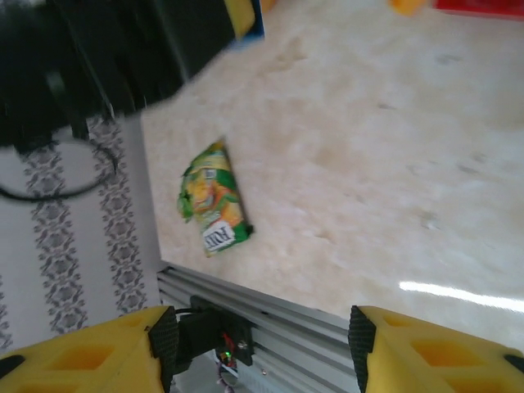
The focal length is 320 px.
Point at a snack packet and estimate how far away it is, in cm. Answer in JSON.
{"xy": [214, 198], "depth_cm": 45.2}
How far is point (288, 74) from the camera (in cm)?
34.0
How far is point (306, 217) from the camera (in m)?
0.350
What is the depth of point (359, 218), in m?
0.294
